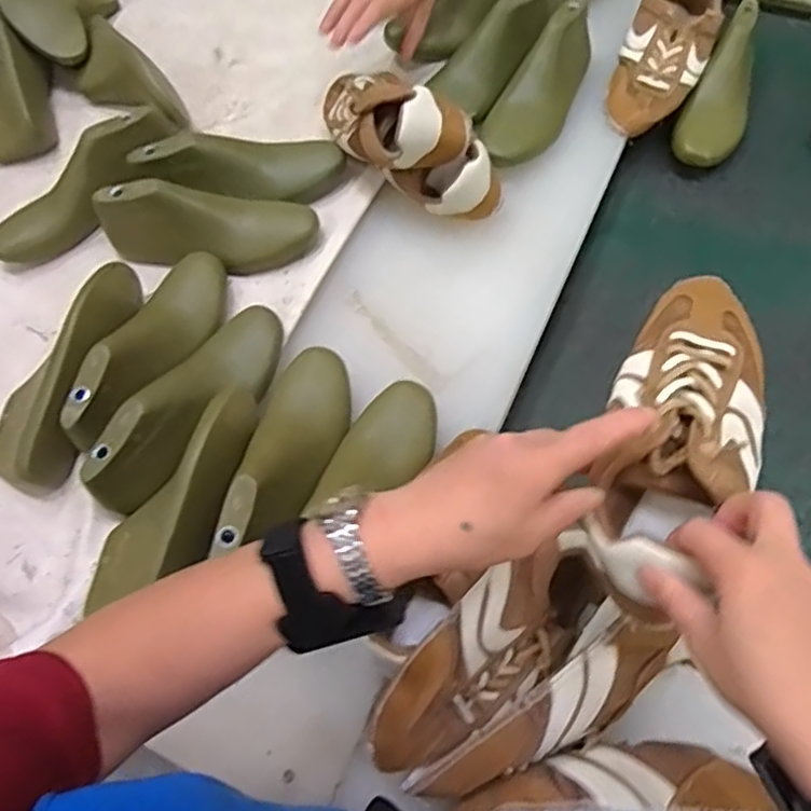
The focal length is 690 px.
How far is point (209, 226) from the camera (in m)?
0.686
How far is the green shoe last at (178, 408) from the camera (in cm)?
62.3
